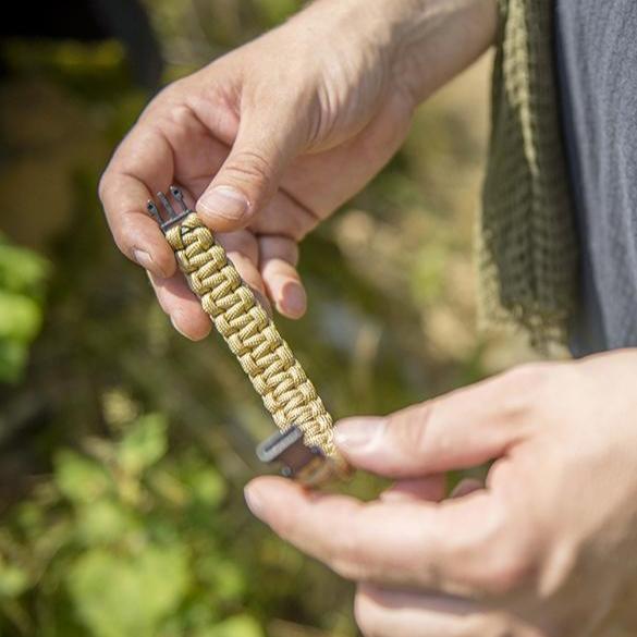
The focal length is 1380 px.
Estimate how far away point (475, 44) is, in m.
0.750
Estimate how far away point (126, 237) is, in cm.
62.1
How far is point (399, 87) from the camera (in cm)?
73.9
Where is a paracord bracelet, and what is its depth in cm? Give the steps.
Location: (254, 347)
Edges: (162, 193), (328, 478)
Apparent span = √((328 − 162)² + (478 − 193)²) = 330 px
Physical span ≈ 14.5 cm
Distance = focal length × physical span ÷ apparent span = 1380 × 14.5 ÷ 330 = 60.6 cm
